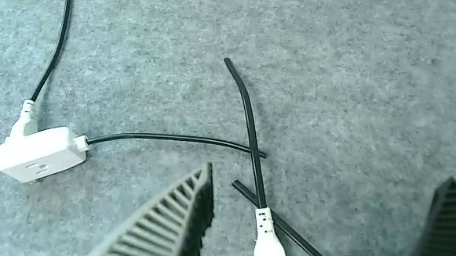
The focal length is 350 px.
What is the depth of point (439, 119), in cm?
25.2
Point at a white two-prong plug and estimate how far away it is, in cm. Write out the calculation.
Position in the image: (269, 255)
Endpoints: (253, 252), (285, 252)
Apparent size = 285 - 253 = 32 px
Actual size: about 1.9 cm
Depth = focal length * actual size / apparent size = 350 * 1.9 / 32 = 20.8 cm
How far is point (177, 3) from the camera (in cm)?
30.6
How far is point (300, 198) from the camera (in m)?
0.24
